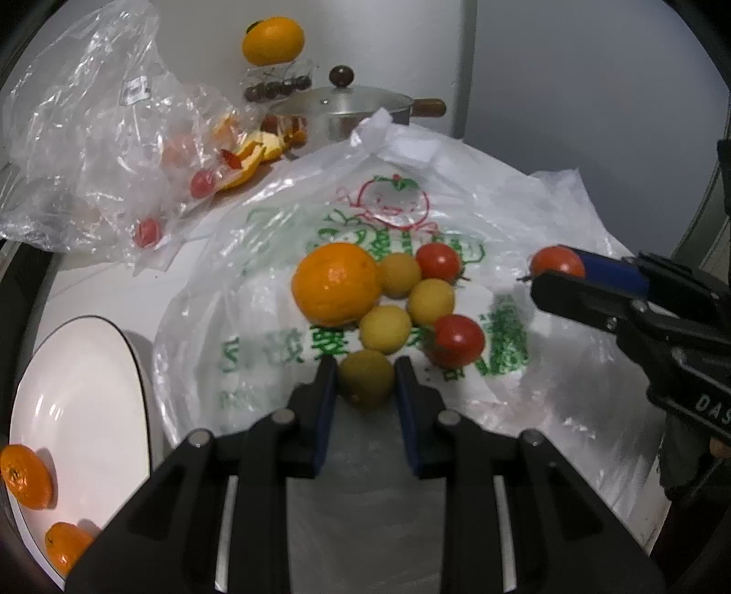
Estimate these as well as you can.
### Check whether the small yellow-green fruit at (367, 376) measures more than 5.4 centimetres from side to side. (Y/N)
N

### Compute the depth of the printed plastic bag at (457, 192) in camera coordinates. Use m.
~0.182 metres

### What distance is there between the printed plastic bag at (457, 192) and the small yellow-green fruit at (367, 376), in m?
~0.144 metres

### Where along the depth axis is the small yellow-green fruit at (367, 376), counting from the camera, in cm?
~11.0 centimetres

